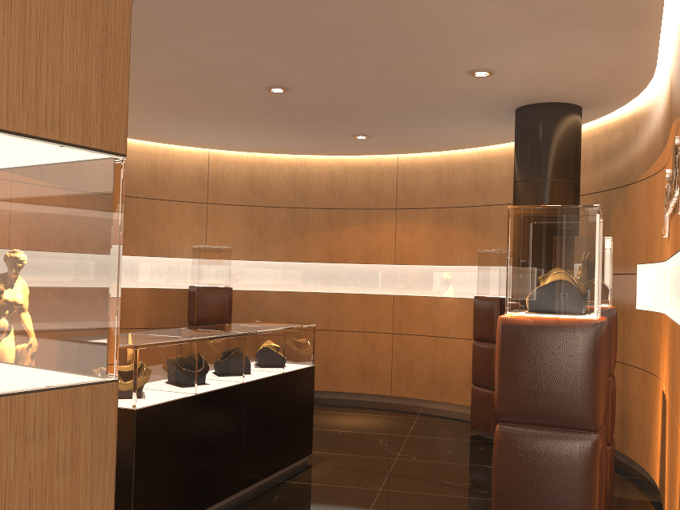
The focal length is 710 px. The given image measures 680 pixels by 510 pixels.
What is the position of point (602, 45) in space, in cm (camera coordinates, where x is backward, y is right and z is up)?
(-491, 182, 145)

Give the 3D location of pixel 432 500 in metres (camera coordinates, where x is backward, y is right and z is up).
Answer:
(-5.29, 0.69, -1.84)

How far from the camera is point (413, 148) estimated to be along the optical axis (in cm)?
896

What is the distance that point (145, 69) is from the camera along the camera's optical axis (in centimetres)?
586

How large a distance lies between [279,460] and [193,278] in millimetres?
3655

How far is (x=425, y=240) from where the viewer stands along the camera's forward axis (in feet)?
30.3

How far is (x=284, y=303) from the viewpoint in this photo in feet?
31.8

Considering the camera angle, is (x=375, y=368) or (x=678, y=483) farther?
(x=375, y=368)

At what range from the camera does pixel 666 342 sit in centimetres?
490

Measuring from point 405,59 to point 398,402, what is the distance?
531 centimetres

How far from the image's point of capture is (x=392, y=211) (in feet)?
31.1

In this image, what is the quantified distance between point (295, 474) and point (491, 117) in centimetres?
394

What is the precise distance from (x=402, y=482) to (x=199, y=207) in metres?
5.08

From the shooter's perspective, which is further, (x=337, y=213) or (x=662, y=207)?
(x=337, y=213)

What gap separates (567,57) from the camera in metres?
5.18

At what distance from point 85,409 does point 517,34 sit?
4.26 metres

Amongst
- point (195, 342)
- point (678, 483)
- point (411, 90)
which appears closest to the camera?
point (678, 483)

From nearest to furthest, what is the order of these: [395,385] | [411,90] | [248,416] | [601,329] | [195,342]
[601,329]
[195,342]
[248,416]
[411,90]
[395,385]

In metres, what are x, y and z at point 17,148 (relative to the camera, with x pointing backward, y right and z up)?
(-1.11, -0.50, 0.17)

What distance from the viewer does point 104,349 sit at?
4.10ft

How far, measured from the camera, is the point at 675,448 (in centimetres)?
376

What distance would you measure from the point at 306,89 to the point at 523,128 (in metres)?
2.06

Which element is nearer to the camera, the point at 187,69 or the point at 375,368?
the point at 187,69
